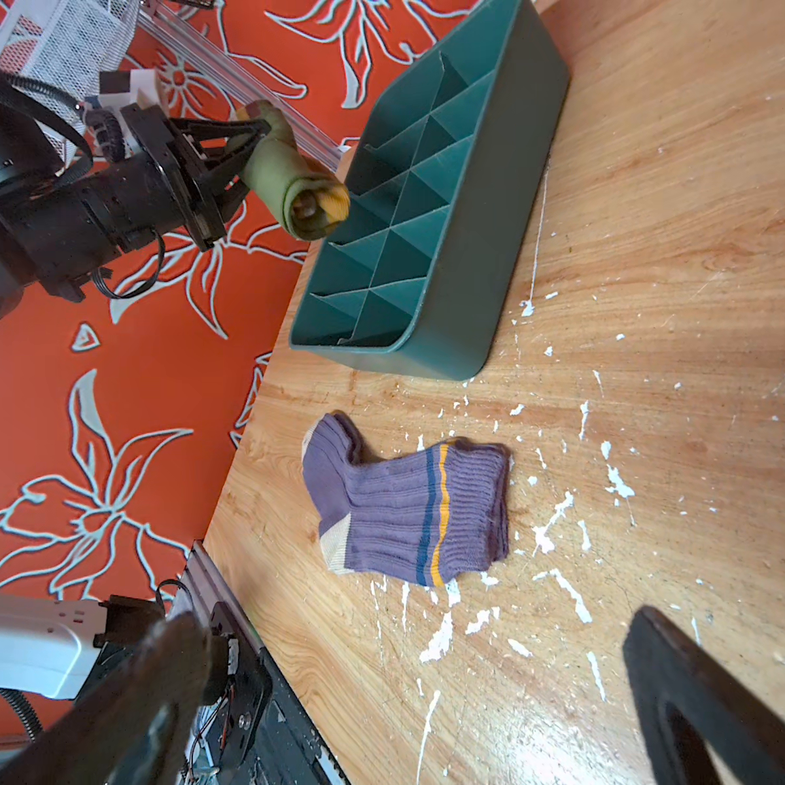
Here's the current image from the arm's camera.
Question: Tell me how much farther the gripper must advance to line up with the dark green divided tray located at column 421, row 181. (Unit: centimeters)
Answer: 39.8 cm

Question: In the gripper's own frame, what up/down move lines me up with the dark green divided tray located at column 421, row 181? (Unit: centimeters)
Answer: Up: 5.7 cm

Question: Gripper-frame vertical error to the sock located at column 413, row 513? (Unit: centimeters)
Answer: Down: 15.5 cm

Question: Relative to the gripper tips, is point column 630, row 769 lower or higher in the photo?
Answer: Lower

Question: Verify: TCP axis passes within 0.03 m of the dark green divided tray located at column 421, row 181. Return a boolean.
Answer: False

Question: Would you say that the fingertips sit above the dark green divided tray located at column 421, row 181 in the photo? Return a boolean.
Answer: False

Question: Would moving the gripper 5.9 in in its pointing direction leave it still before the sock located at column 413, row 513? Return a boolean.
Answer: True

